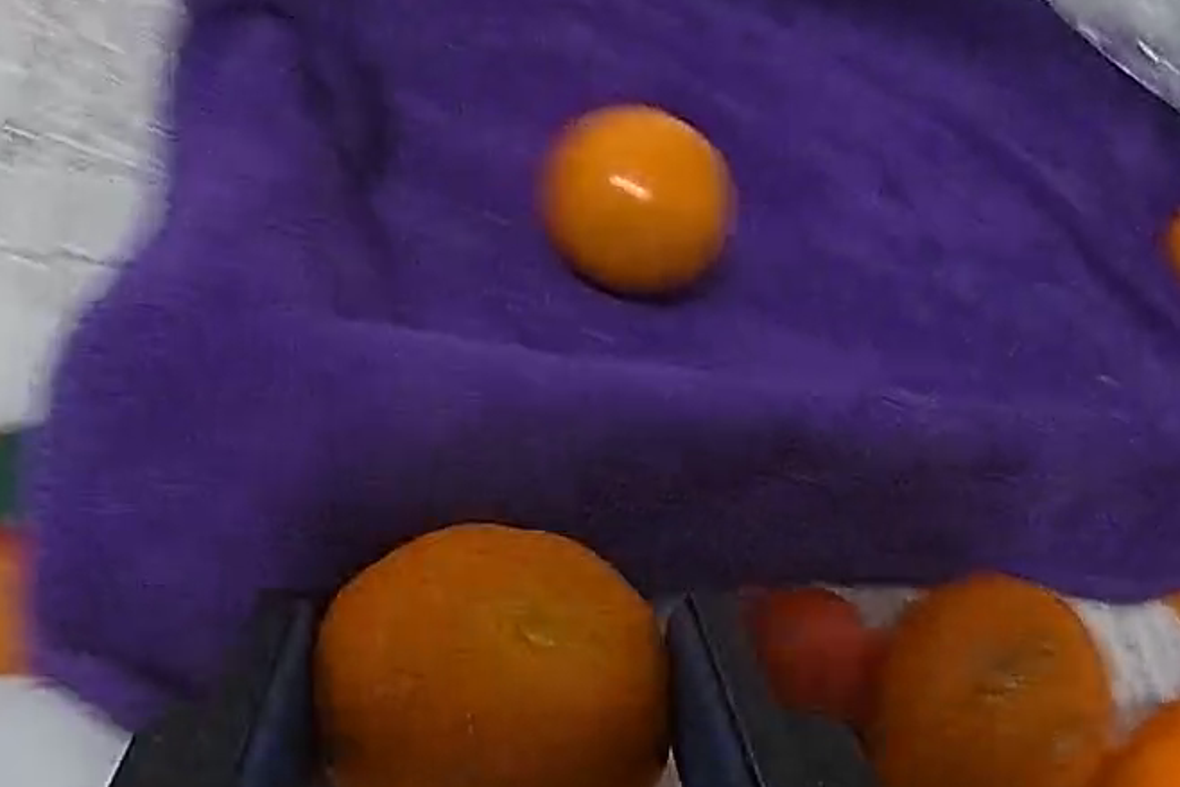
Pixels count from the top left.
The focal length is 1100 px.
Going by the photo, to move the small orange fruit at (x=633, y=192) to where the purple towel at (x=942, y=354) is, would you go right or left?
right

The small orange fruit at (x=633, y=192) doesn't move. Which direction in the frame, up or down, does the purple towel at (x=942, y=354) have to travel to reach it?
up

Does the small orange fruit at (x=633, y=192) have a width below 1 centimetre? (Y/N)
N.

